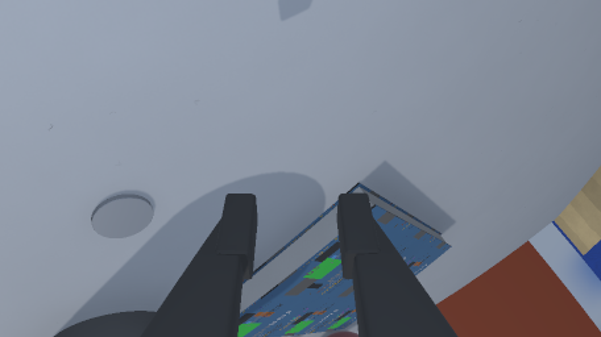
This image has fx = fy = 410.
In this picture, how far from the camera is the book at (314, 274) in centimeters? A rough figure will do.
22

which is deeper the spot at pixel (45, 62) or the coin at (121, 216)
coin at (121, 216)

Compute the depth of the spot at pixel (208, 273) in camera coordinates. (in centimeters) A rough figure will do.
7

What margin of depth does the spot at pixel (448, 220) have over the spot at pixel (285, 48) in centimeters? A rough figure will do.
21

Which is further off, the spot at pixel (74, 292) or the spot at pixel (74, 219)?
spot at pixel (74, 292)

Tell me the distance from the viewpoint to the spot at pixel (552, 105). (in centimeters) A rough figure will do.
27

